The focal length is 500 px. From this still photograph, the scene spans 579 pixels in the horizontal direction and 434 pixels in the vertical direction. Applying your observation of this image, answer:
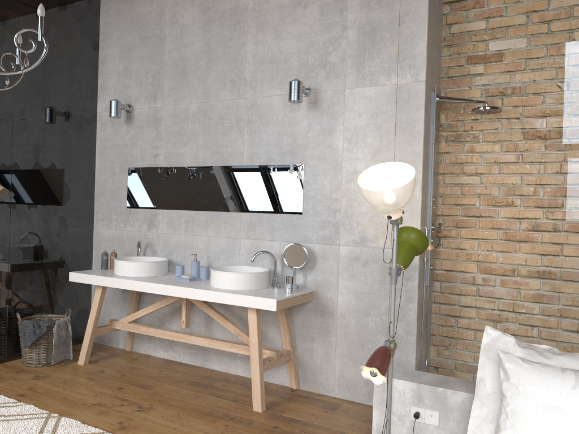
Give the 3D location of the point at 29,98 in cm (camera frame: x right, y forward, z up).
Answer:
(-221, 426, 101)

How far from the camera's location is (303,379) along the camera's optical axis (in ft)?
12.3

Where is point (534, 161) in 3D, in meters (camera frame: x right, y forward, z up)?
(1.19, 2.45, 0.27)

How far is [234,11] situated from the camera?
4.09 metres

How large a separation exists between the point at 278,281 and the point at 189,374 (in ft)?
3.66

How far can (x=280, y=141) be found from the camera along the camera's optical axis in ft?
12.7

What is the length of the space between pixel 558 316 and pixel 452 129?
106cm

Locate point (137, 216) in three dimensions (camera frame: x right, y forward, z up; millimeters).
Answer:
(-1392, 4599, 3)

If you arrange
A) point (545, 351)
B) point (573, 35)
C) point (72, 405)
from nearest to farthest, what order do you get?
1. point (545, 351)
2. point (573, 35)
3. point (72, 405)

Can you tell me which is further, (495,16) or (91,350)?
(91,350)

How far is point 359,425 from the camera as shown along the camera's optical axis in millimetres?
3154

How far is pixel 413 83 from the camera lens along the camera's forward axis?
274cm

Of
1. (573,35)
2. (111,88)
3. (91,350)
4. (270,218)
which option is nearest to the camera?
(573,35)

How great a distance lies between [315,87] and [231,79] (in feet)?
2.57

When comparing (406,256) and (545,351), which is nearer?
(545,351)

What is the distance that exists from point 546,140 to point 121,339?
3.92m

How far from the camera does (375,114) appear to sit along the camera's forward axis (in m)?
3.50

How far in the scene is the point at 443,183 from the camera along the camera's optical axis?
8.72 ft

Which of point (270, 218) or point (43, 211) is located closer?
point (270, 218)

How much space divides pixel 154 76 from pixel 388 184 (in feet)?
9.60

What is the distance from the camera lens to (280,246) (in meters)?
3.87

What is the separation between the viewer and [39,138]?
4360 mm

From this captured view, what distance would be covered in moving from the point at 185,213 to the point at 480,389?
285 centimetres
